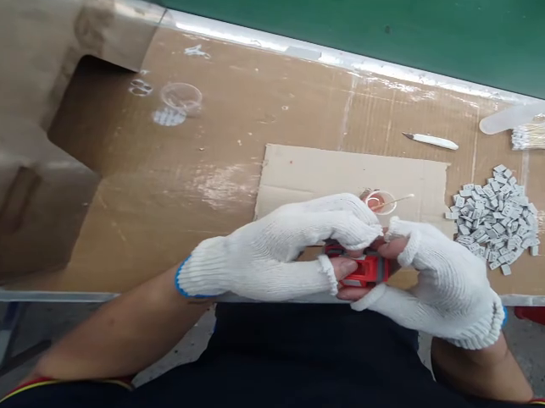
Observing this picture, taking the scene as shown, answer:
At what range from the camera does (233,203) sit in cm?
33.1

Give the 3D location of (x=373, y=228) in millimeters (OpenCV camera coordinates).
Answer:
(65, 22, 164)

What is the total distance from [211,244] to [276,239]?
0.07 meters

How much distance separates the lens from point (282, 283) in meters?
0.18

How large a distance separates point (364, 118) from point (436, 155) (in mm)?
122

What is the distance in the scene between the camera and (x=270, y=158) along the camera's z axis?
32.4 cm

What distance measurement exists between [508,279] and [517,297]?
1.58 inches

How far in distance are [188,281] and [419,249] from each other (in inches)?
6.48

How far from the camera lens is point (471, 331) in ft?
0.57

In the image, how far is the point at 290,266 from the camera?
183mm

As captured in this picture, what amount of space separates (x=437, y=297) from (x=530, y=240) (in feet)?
1.02

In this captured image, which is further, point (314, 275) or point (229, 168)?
point (229, 168)

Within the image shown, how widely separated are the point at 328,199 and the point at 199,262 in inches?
4.39

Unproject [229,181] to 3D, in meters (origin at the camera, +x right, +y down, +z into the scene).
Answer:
(-0.046, -0.035, 0.331)

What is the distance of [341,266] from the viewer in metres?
0.17

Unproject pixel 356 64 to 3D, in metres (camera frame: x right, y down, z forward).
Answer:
(0.111, -0.255, 0.325)

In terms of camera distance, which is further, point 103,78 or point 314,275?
point 103,78

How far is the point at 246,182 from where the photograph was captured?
12.98 inches

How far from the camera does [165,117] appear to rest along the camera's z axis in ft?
1.08

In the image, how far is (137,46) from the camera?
316mm
